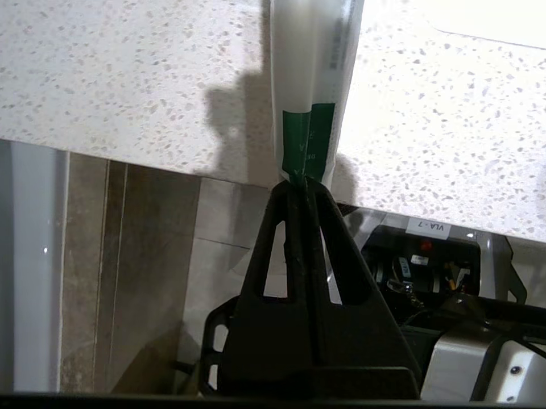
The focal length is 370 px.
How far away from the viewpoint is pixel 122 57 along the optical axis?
0.267 metres

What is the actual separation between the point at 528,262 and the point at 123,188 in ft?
3.934

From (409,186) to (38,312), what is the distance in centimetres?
59.7

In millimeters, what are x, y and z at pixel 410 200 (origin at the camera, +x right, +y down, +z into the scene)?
(101, -3, 274)

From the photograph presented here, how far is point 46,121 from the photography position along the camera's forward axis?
0.926 ft

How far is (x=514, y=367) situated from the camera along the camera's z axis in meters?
0.377

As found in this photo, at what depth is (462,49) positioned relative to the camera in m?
0.249

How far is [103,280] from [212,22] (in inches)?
19.98

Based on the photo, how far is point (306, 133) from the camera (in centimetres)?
12.4

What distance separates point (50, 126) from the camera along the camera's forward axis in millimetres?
283

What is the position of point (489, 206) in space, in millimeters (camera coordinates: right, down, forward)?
(157, 2, 271)

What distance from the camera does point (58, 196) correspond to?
0.546 metres

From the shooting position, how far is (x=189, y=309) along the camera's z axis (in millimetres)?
1270

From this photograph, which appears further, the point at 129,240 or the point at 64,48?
the point at 129,240

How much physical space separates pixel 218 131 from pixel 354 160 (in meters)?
0.101

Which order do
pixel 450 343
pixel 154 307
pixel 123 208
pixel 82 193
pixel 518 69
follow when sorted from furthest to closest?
pixel 154 307
pixel 123 208
pixel 82 193
pixel 450 343
pixel 518 69

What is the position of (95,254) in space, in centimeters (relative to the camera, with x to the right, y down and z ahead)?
(-28.7, 8.1, 59.1)

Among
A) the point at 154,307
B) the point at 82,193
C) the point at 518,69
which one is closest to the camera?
the point at 518,69

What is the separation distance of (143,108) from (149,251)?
2.001ft

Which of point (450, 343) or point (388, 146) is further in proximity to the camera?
point (450, 343)

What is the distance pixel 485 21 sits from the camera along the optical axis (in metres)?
0.245

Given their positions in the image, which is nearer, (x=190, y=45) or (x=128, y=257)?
(x=190, y=45)

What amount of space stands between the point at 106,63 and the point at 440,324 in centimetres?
39.0
